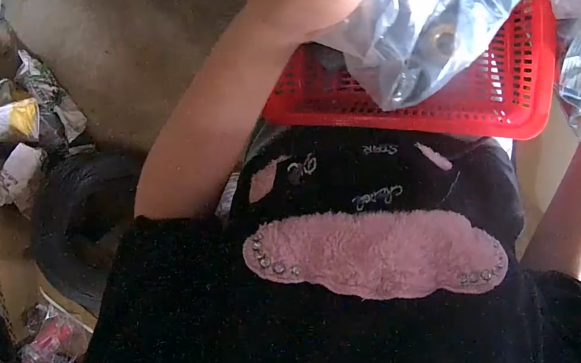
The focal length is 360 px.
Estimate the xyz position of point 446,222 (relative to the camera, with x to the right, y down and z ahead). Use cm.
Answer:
(10.6, 2.7, 23.0)

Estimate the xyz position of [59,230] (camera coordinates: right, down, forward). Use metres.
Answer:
(-0.653, 0.128, 0.868)

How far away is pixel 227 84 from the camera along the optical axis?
24.5 cm

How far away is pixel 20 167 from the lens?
33.50 inches

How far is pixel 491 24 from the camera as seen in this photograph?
6.91 inches

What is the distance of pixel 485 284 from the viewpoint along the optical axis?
0.19 metres

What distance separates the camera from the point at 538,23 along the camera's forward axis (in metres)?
0.24

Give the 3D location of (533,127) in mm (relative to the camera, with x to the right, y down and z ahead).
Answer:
(212, -50, 266)

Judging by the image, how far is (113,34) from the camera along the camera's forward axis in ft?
3.24

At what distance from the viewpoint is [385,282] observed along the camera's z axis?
0.650 ft

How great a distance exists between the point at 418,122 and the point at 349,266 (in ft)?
0.58

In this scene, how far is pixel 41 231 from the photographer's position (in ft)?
2.88

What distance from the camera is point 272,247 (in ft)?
0.72

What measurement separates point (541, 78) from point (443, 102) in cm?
10.7
